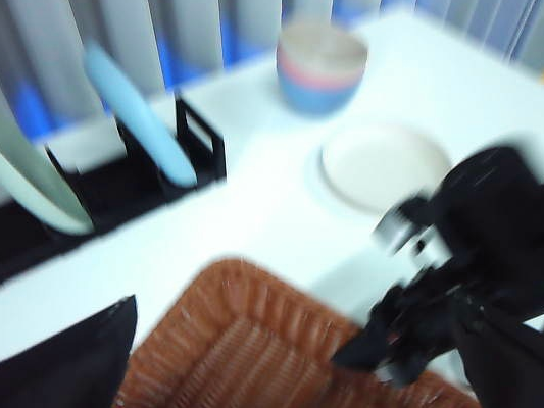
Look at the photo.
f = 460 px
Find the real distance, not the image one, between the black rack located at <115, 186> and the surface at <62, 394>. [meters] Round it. 0.59 m.
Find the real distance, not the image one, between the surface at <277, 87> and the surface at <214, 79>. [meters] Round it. 0.12 m.
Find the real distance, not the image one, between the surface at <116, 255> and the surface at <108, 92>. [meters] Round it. 0.20 m.
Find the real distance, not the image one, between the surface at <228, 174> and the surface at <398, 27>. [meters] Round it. 0.61 m.
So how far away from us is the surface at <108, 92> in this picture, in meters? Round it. 0.52 m.
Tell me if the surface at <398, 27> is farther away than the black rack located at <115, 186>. Yes.
